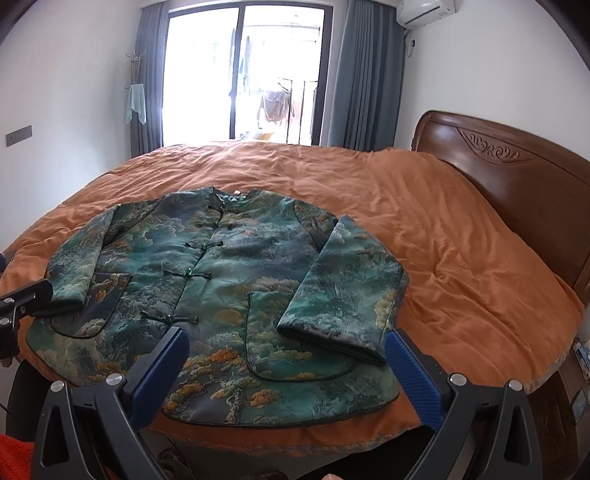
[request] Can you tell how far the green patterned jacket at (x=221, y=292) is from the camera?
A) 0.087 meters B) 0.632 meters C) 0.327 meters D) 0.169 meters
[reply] C
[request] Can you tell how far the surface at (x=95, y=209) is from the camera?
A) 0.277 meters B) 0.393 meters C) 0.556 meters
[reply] C
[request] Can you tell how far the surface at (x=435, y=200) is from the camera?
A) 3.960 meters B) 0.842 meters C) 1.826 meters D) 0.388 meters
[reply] B
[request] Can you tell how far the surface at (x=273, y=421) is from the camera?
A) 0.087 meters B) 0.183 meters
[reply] B
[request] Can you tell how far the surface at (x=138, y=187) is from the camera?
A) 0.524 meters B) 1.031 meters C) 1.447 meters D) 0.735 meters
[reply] D
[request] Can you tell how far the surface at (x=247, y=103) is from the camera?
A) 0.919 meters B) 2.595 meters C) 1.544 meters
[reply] B
